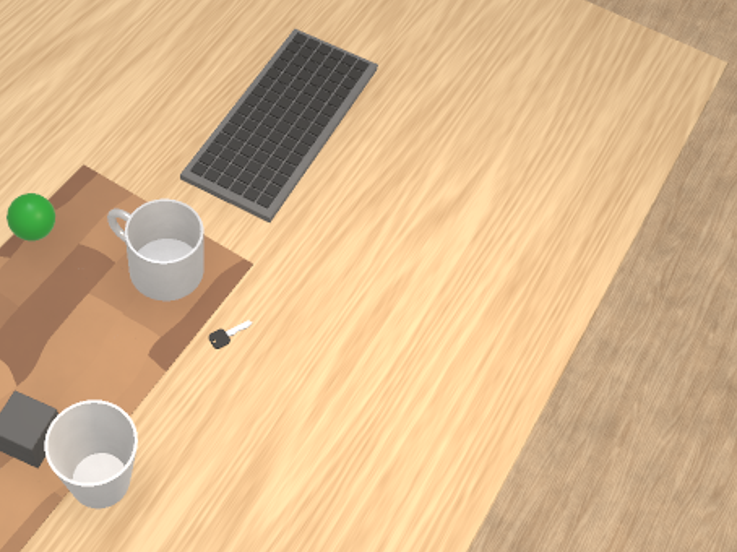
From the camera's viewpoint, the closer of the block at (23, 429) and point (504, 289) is the block at (23, 429).
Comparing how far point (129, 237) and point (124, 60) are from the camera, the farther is point (124, 60).
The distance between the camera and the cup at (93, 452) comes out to 1.07 m.
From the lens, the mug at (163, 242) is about 1.23 m away.
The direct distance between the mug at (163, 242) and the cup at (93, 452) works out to 0.28 m.
